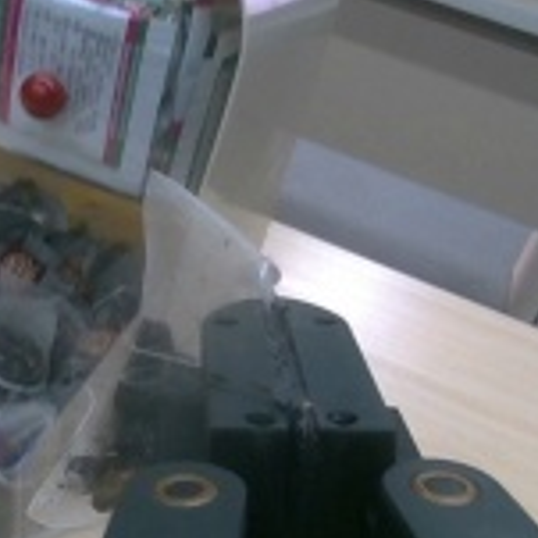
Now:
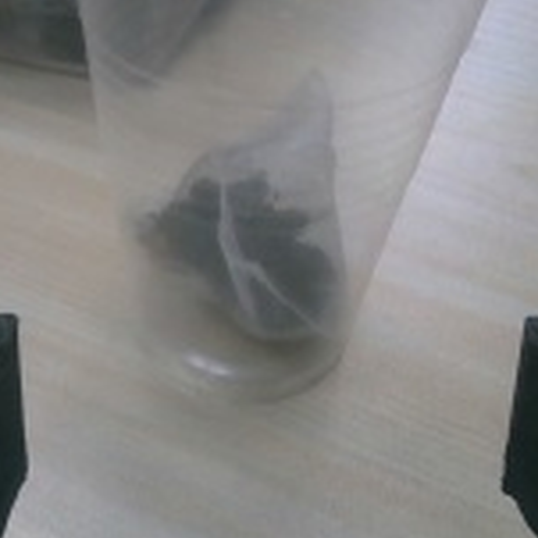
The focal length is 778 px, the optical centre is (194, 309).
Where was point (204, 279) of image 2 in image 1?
out of view
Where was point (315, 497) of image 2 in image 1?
out of view
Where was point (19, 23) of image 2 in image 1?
out of view
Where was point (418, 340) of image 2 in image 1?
out of view
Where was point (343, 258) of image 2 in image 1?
out of view
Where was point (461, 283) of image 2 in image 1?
out of view
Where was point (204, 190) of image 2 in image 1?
out of view
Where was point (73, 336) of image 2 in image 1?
out of view
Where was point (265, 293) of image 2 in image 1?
out of view
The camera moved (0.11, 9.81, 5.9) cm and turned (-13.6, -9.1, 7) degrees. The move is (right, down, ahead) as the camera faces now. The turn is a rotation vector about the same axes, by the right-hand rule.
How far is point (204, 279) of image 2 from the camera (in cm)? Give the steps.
In image 1: out of view, so can't triangulate
Estimated depth ≈ 13.9 cm
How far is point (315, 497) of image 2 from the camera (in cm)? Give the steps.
In image 1: out of view, so can't triangulate
Estimated depth ≈ 14.8 cm
